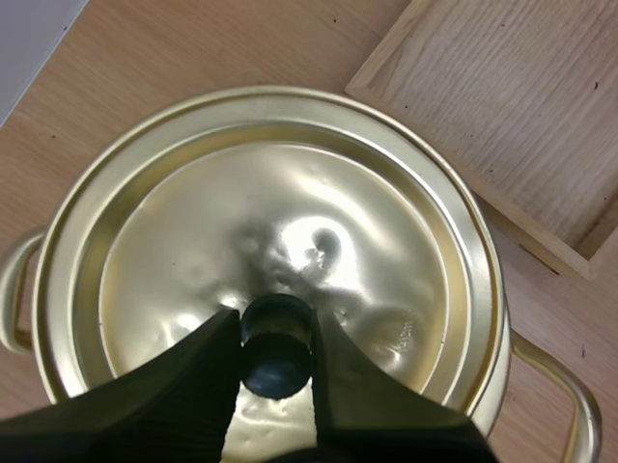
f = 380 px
Of pixel (580,374) and pixel (126,414), the camera is closer to pixel (126,414).
The distance from the camera to pixel (61,333) is 13cm.
The Euclidean distance from pixel (204,293) to pixel (576,73) measures 22cm.
Relative to the camera, pixel (576,73) sits at a depth of 20cm.
